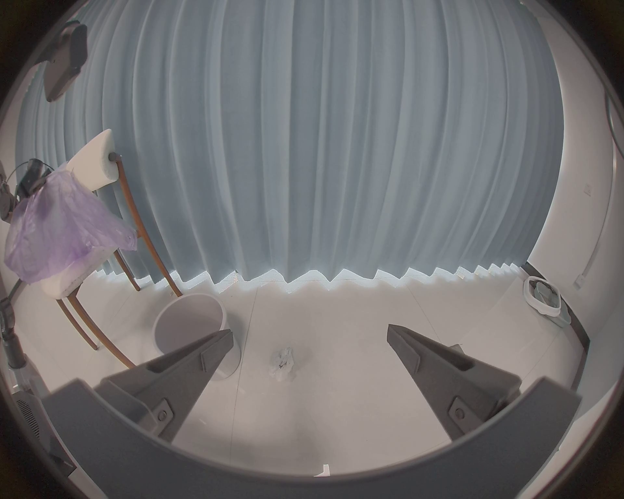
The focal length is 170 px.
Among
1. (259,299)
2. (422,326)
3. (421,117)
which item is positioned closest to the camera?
(421,117)

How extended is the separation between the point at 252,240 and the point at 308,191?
0.314 m

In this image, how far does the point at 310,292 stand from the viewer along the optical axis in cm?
77.4

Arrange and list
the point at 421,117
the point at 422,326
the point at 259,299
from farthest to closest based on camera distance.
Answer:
the point at 259,299
the point at 422,326
the point at 421,117

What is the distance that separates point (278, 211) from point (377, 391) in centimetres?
71.5

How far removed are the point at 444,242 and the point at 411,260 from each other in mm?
200

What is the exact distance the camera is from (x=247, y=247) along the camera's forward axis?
69.9cm

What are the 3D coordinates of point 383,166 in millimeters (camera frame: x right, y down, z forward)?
(259, -303, 540)

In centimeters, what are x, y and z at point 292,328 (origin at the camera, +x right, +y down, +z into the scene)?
(-7.2, 30.4, 61.9)

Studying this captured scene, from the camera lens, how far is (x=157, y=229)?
63.9 centimetres

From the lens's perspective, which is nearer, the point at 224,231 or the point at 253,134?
the point at 253,134

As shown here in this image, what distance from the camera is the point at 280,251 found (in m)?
0.746

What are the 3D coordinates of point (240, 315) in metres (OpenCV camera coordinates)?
(-0.300, 0.277, 0.663)

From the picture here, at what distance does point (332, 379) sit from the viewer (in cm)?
45.3

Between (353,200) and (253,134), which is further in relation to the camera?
(353,200)

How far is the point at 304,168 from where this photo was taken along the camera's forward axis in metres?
0.553

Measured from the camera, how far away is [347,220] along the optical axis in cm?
65.8

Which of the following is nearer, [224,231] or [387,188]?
[387,188]

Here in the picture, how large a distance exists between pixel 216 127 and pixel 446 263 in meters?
1.220

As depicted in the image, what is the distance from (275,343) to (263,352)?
0.055 m

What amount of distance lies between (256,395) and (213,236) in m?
0.635

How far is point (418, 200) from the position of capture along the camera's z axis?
60.2cm

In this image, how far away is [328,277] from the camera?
0.811 meters
